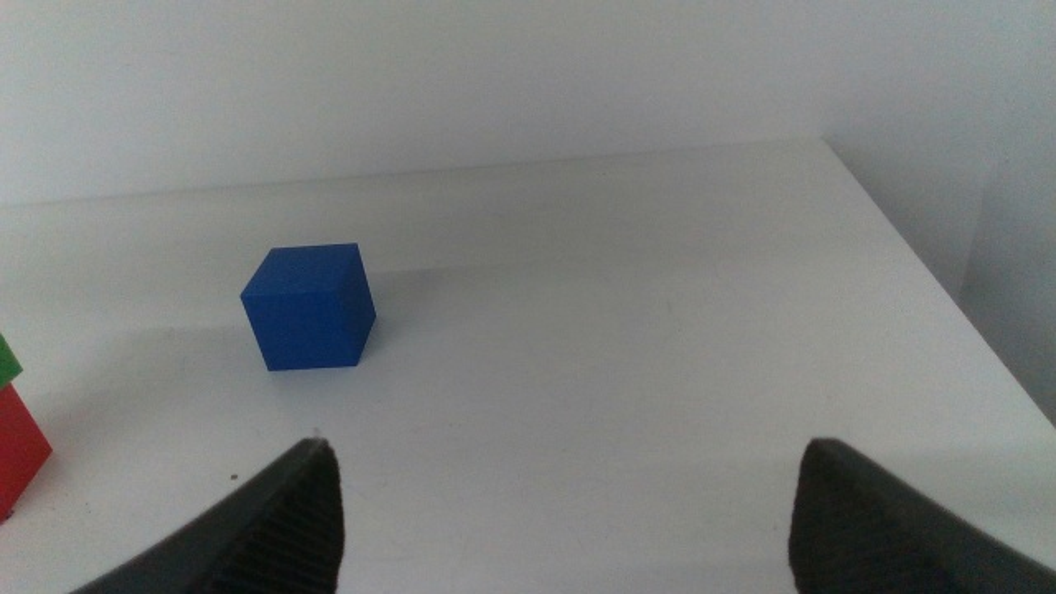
(1) Planning a pinch grasp: is the blue cube at pixel (309, 309) narrower than the 4.9 centimetres finger gap? Return a boolean.
Solution: False
(2) Please tell me the depth of the red cube at pixel (18, 446) as seen from the camera. Roughly is fine.
Solution: Roughly 35 centimetres.
(3) how far away is the red cube at pixel (18, 446) from the blue cube at pixel (309, 309)
Roughly is fine.
Solution: Straight line: 15 centimetres.
